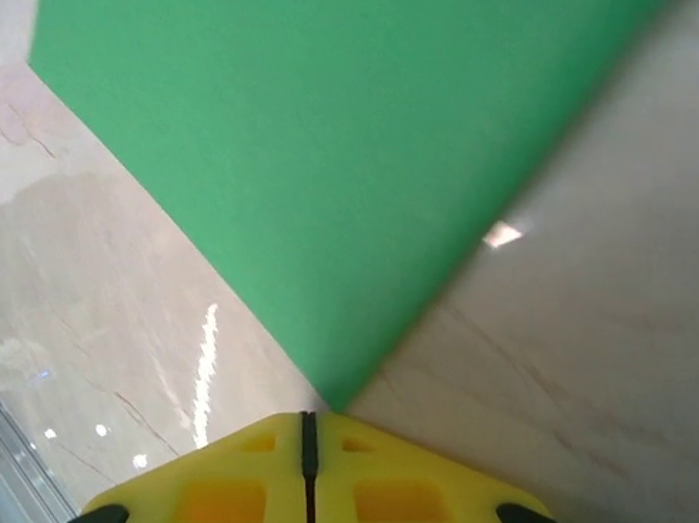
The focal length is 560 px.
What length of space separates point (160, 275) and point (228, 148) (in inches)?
1.54

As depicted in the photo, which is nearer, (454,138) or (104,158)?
(454,138)

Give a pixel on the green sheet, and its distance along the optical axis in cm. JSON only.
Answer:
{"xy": [281, 104], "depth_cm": 7.5}

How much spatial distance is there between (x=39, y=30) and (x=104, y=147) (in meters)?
0.030

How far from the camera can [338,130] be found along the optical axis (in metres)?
0.070

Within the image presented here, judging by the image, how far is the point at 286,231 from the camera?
8.3cm

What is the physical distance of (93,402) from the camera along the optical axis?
0.163m

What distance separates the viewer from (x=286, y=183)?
0.079 meters

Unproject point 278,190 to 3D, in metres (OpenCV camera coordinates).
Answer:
(-0.010, -0.010, 0.081)

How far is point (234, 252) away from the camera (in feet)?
0.305

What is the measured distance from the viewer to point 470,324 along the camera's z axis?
0.223 ft

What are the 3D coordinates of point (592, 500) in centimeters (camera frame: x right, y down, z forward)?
(2.7, 2.7, 6.6)

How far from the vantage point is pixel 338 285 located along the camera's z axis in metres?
0.080

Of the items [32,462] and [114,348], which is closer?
[114,348]

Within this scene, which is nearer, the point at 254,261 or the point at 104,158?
the point at 254,261

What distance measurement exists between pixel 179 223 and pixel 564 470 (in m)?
0.072

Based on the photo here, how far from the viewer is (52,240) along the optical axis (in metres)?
0.143

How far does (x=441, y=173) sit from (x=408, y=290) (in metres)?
0.016
